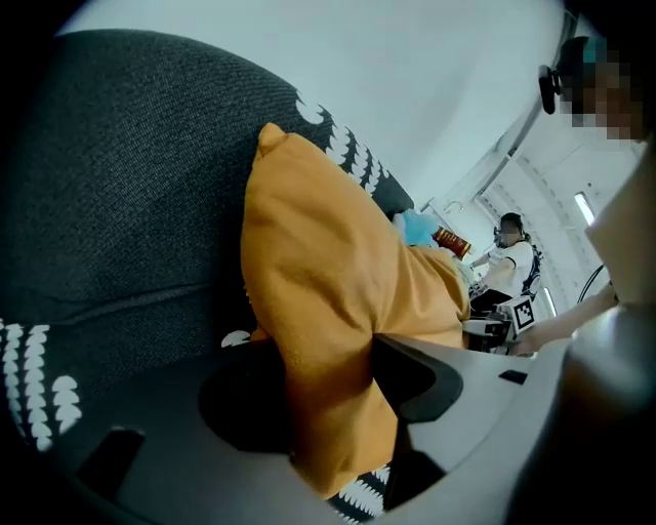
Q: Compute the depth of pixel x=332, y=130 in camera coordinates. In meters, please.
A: 0.188 m or so.
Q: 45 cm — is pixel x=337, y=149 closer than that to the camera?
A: yep
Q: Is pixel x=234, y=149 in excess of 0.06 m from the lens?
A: yep
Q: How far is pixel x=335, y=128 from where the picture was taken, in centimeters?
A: Pixel x=335, y=128 sits about 19.0 cm away.
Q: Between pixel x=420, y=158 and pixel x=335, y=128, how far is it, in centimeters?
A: Close to 53.8 cm.
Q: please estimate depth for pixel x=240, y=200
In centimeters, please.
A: The depth is 17.1 cm.
